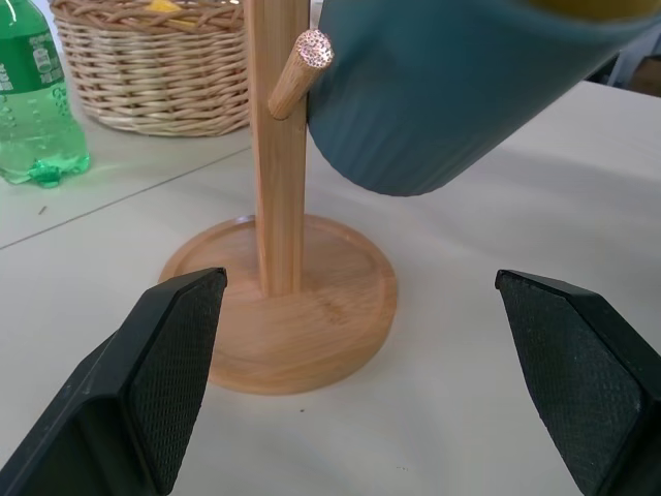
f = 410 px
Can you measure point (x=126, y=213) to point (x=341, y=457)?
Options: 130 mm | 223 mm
223 mm
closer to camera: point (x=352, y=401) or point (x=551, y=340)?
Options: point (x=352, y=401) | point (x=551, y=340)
point (x=551, y=340)
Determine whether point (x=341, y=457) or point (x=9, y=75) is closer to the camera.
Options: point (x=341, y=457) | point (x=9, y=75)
point (x=341, y=457)
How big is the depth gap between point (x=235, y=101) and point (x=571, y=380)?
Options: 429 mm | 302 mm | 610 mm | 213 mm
302 mm
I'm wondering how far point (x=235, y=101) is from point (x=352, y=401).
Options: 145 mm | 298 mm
298 mm
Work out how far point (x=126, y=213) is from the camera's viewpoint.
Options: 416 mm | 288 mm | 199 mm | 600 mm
288 mm
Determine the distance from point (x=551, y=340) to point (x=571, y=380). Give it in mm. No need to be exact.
9 mm.
